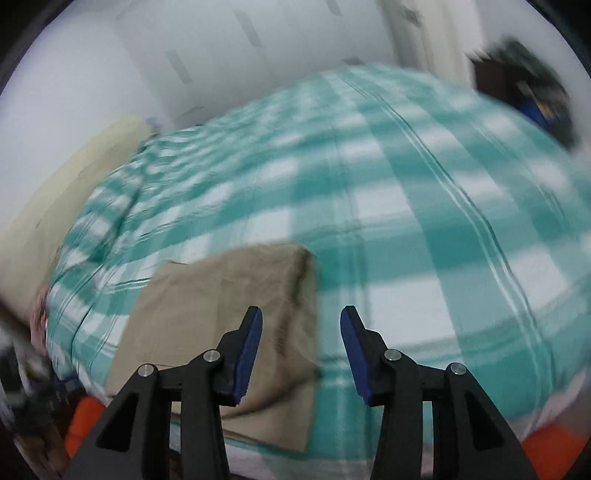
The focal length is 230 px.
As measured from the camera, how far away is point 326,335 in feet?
0.698

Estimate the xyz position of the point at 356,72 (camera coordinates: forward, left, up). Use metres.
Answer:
(0.948, -0.324, 1.016)

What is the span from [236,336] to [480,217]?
0.969ft

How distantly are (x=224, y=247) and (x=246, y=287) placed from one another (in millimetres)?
151

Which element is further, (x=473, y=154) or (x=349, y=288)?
(x=473, y=154)

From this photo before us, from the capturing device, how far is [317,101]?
72.7 cm

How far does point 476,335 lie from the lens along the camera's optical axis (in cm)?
14.6

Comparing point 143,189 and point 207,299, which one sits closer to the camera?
point 207,299

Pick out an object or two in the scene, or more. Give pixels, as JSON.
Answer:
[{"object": "cream headboard", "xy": [48, 206]}]

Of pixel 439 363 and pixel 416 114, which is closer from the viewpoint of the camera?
pixel 439 363

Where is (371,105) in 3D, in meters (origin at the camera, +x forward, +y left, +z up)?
(0.534, -0.210, 0.429)

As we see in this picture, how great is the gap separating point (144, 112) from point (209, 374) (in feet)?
8.023

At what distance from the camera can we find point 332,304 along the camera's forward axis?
233 mm

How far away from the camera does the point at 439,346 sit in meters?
0.158

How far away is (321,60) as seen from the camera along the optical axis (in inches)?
59.50

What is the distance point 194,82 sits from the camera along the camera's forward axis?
5.263ft

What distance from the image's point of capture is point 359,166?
0.370 metres

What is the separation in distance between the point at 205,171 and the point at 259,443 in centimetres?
75.0
